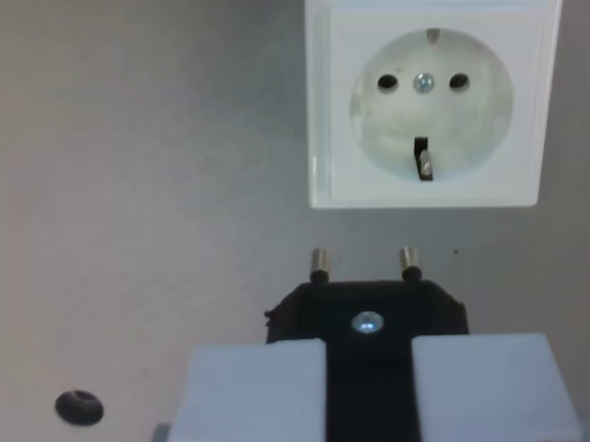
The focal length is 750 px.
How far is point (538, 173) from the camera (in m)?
0.19
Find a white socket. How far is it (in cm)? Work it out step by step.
Position in the image: (431, 32)
Edges: (308, 72), (550, 72)
Apparent size = 550 - 308 = 242 px
Actual size: about 5.8 cm
Distance = focal length * actual size / apparent size = 750 * 5.8 / 242 = 18.0 cm
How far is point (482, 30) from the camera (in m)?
0.17
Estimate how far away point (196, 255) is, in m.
0.26
